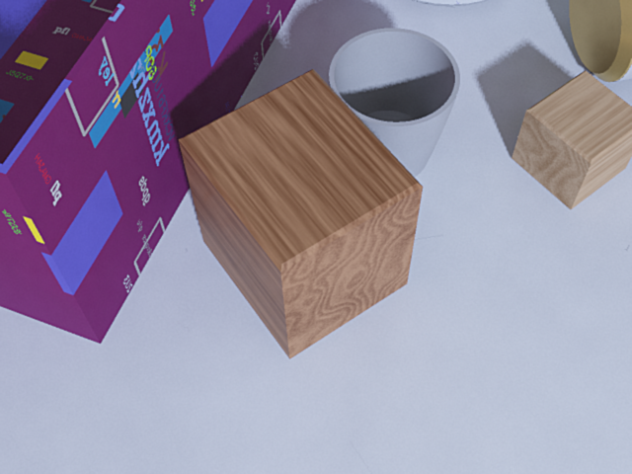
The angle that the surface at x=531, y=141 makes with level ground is 90°.
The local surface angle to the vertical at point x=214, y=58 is 0°.
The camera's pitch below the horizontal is 58°.
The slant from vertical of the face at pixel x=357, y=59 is 7°.
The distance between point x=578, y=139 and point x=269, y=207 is 12.0 centimetres.
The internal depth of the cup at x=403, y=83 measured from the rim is 3.7 centimetres.
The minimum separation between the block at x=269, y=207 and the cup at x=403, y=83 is 0.8 centimetres.
